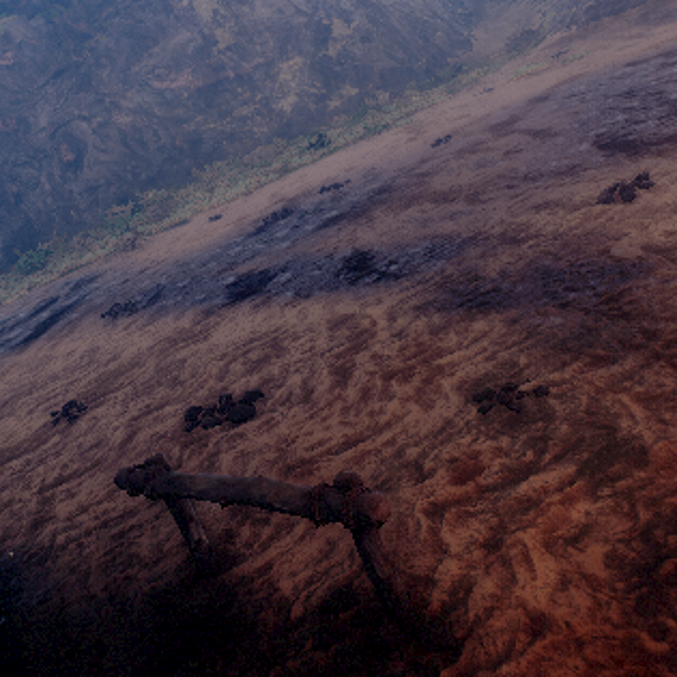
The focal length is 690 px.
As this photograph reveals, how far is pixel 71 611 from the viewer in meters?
4.75

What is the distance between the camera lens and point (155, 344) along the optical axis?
9.61 m

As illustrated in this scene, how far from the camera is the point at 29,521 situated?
6.10 meters

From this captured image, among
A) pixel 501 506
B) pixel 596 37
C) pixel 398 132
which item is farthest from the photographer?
pixel 596 37

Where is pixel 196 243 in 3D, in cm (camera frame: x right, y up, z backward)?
(-329, 218, -1532)

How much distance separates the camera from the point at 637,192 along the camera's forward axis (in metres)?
8.42

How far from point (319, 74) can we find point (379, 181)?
1393 cm

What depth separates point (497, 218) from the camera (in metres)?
9.40

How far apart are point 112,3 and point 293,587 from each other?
98.7 ft

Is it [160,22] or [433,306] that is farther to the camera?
[160,22]

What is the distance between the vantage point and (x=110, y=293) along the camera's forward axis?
13.6m

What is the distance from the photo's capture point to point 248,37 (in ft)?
86.8

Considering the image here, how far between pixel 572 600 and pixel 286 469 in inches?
97.6

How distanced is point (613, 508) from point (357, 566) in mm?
1473

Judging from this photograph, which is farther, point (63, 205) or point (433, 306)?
point (63, 205)

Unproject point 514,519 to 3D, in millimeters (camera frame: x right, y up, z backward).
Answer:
(994, -1041, -4243)

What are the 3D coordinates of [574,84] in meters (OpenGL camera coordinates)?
(5.23, 5.77, -16.08)

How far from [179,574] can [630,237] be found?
215 inches

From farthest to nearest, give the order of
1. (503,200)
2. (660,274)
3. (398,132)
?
1. (398,132)
2. (503,200)
3. (660,274)

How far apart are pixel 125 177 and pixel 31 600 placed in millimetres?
20888

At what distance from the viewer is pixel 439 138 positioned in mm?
15687

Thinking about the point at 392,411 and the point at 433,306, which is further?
the point at 433,306

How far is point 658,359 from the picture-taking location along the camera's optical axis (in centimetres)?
525
